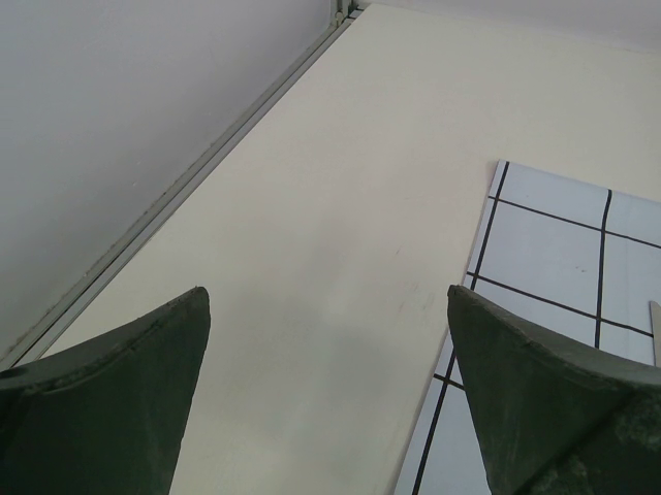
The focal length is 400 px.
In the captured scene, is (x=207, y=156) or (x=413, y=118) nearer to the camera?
(x=413, y=118)

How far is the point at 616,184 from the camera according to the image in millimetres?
344

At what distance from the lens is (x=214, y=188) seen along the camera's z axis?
0.348 m

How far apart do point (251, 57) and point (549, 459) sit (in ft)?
1.581

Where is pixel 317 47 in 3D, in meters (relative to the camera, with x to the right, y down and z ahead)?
(-0.022, -0.277, 0.552)

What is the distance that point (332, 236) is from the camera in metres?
0.314

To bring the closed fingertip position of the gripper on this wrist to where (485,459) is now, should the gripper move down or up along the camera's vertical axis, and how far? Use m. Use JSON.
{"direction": "down", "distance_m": 0.043}

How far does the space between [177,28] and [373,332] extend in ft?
1.029

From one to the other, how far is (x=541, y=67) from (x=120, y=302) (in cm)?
49.6

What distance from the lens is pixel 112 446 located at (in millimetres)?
84

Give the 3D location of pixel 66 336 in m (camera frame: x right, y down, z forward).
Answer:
(-0.179, 0.059, 0.267)

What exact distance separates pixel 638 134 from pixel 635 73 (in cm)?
11.8

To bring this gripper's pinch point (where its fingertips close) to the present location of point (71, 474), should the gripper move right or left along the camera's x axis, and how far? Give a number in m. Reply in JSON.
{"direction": "left", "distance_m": 0.046}

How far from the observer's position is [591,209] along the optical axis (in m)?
0.326

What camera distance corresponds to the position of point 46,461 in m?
0.067

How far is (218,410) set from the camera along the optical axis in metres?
0.236

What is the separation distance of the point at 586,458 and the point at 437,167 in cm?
31.3

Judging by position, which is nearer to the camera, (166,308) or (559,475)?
(559,475)

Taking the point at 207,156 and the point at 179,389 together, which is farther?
the point at 207,156

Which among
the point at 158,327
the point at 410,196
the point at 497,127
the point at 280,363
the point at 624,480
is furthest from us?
the point at 497,127

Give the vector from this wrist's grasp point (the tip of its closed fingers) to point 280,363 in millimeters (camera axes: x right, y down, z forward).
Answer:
(-31, 54, 104)

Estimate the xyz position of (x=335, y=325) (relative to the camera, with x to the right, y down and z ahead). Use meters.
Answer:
(0.001, 0.051, 0.268)

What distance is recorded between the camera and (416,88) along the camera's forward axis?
0.435m

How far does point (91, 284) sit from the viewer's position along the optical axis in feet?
1.117

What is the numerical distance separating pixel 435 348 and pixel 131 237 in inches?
11.05

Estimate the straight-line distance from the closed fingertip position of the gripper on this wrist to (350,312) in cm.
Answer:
12.8

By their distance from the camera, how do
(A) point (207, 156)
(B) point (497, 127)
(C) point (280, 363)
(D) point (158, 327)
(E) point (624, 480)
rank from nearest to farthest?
(E) point (624, 480)
(D) point (158, 327)
(C) point (280, 363)
(B) point (497, 127)
(A) point (207, 156)
